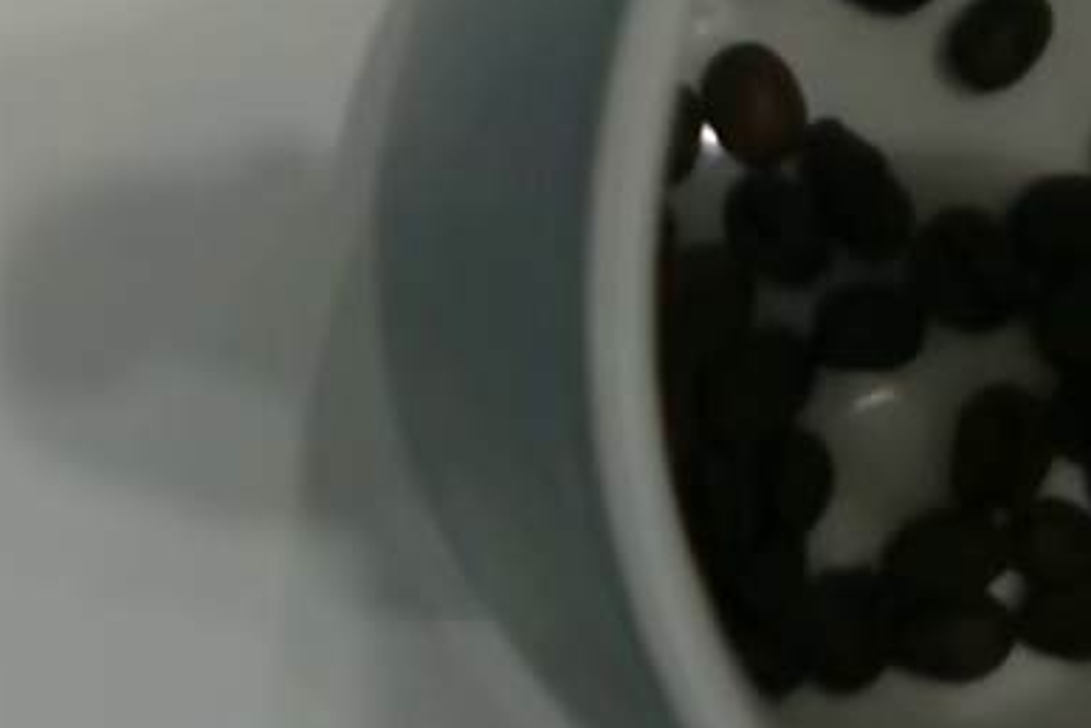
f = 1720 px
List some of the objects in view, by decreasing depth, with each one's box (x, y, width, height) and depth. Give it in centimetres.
- dark coffee bean: [953, 387, 101, 121]; 17.3 cm
- dark coffee bean: [815, 285, 112, 87]; 16.9 cm
- dark coffee bean: [801, 119, 115, 143]; 16.6 cm
- dark coffee bean: [702, 42, 107, 127]; 16.4 cm

